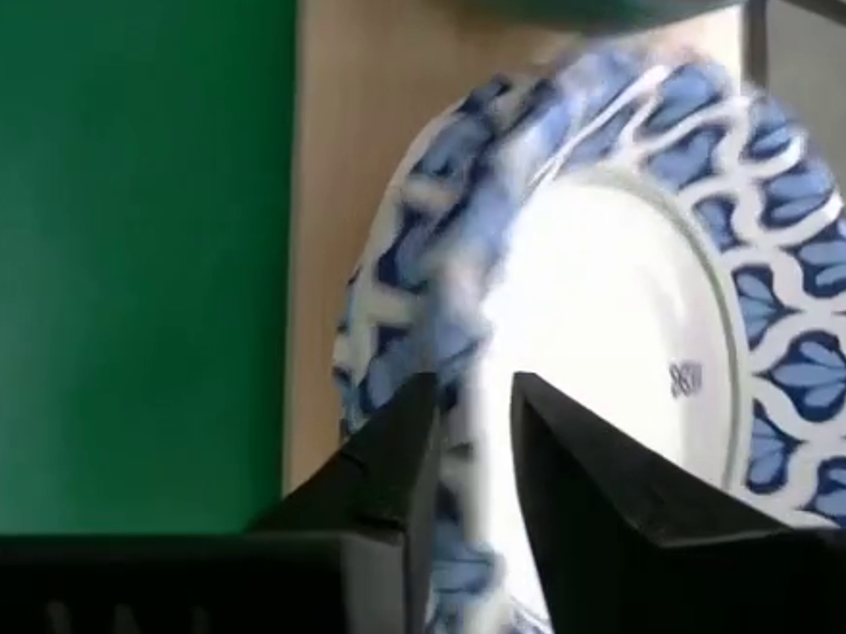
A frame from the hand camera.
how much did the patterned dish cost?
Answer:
can't tell from the photo
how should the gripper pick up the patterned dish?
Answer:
grip it gently by the rim and keep it level, since it could chip or break if dropped.
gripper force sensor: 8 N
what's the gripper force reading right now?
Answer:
the gripper force sensor reads 8 N.
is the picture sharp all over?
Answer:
no, it's a bit soft overall and the left part of the dish's rim is noticeably blurry.
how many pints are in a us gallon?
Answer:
there are 8 us pints in a us gallon.
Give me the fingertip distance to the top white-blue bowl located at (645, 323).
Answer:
10.2 cm
